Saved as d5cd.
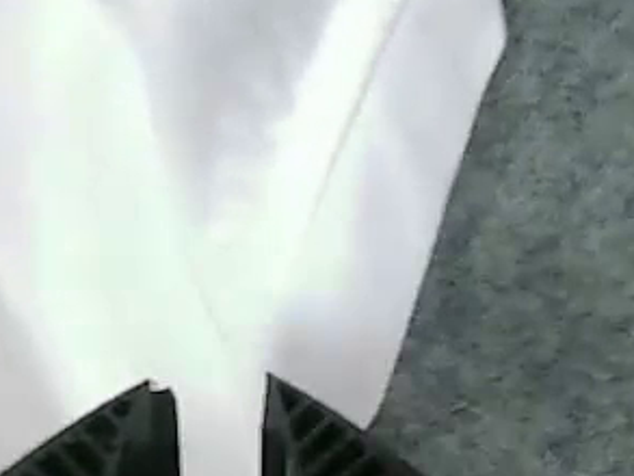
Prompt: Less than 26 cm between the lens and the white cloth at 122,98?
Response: Yes.

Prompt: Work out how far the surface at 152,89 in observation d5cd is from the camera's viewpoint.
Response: The surface at 152,89 in observation d5cd is at a depth of 15.8 cm.

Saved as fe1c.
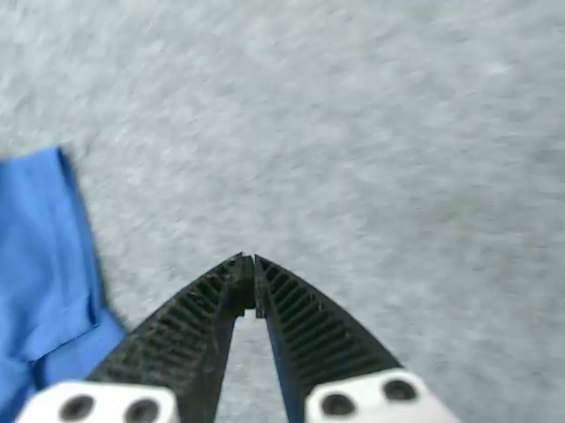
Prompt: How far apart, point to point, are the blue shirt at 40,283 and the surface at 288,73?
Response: In the real scene, the blue shirt at 40,283 and the surface at 288,73 are separated by 19.3 cm, point to point.

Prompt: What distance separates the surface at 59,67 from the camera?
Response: From the lens, the surface at 59,67 is about 25.1 cm away.

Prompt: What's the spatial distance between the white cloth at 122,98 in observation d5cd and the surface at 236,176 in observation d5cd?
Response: The white cloth at 122,98 in observation d5cd and the surface at 236,176 in observation d5cd sit about 2.2 cm from each other.

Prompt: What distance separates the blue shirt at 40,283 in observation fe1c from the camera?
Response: Looking through the camera, the blue shirt at 40,283 in observation fe1c is about 24.1 cm away.

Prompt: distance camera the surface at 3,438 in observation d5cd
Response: The distance from the camera to the surface at 3,438 in observation d5cd comes out to 17.7 cm.

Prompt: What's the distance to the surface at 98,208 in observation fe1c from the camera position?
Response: The range from the camera to the surface at 98,208 in observation fe1c is 24.7 cm.

